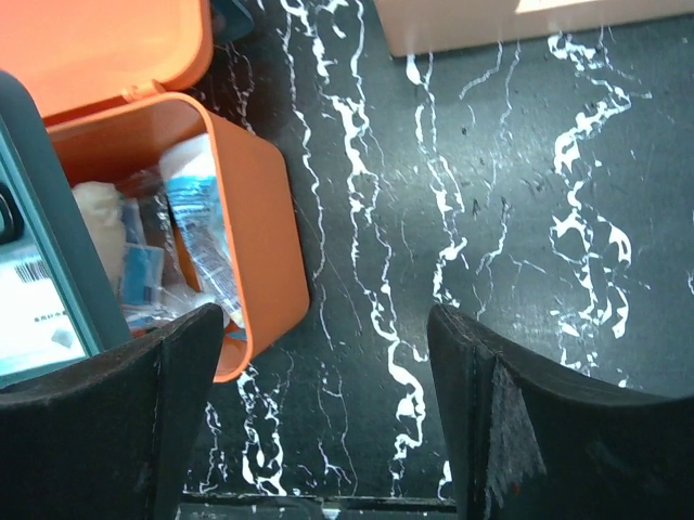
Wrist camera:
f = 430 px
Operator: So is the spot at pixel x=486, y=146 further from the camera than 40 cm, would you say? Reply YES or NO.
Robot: NO.
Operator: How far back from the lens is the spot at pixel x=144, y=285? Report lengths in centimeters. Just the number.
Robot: 30.8
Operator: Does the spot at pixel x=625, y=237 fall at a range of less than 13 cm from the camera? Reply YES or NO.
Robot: NO.
